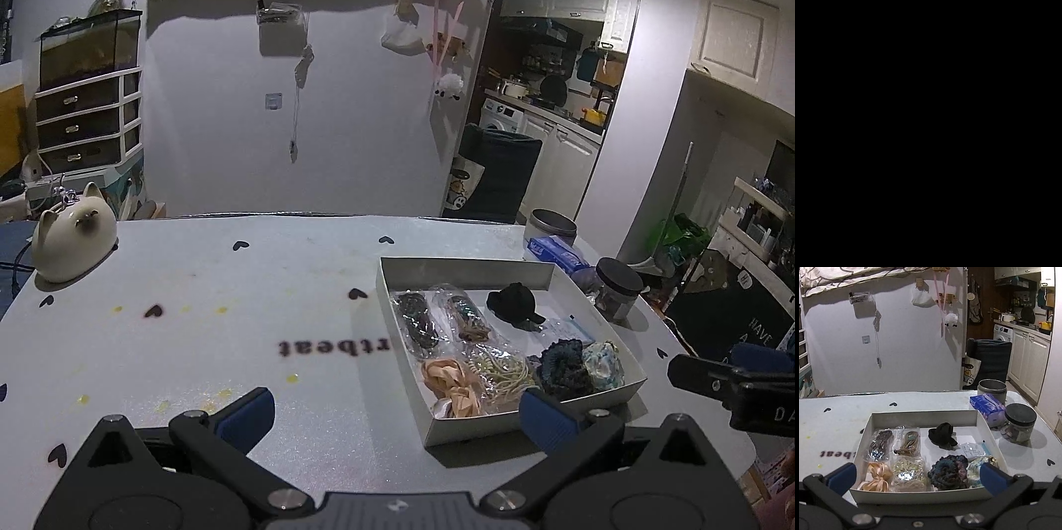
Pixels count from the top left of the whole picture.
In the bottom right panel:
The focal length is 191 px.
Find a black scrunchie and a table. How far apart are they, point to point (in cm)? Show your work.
Black scrunchie: at (941, 435), depth ≈ 49.0 cm
Table: at (818, 418), depth ≈ 62.7 cm
Difference in the image plane ≈ 42.8 cm
Depth difference = 62.7 - 49.0 = 13.7 cm
Straight-line distance = √(difference in the image plane² + depth difference²) = √(42.8² + 13.7²) = 44.9 cm
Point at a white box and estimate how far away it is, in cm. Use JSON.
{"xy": [923, 415], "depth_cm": 55.9}
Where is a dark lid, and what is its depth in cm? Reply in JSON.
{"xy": [1019, 422], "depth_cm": 45.7}
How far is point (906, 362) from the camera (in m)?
1.32
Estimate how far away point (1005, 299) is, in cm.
273.4
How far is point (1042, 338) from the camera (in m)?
1.68
